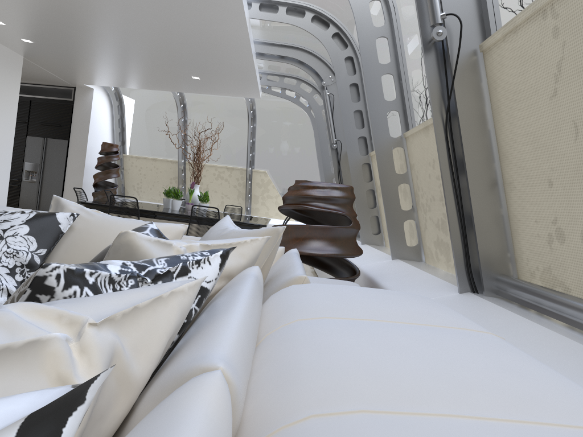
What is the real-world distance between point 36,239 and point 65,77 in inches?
342

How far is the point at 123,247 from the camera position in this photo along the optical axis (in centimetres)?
111

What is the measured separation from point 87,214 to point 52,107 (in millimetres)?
9596

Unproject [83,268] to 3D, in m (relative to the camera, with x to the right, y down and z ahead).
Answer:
(-0.33, 0.08, 0.81)

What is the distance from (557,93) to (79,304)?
5.96 feet

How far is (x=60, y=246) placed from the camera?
78.5 inches

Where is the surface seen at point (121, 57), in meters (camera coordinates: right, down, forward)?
(-2.50, -2.37, 7.43)

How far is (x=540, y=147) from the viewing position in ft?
6.63

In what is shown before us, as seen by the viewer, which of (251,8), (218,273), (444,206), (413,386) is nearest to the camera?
(413,386)

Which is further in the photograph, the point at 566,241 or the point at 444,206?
the point at 444,206

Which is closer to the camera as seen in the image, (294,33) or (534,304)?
(534,304)

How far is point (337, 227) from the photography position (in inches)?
125

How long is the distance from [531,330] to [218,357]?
1.54 m

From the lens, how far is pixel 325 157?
8.65m

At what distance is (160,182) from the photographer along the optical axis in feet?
37.3

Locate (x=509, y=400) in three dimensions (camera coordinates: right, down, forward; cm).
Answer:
(26, 22, 61)

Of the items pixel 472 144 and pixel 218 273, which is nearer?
pixel 218 273

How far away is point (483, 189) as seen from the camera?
2.44m

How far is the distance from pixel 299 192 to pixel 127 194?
9.27 meters

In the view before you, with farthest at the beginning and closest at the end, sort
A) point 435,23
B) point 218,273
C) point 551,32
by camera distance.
point 435,23
point 551,32
point 218,273

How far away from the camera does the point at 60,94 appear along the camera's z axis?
37.6 feet

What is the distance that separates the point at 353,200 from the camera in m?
3.33

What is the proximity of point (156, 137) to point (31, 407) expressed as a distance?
1139cm
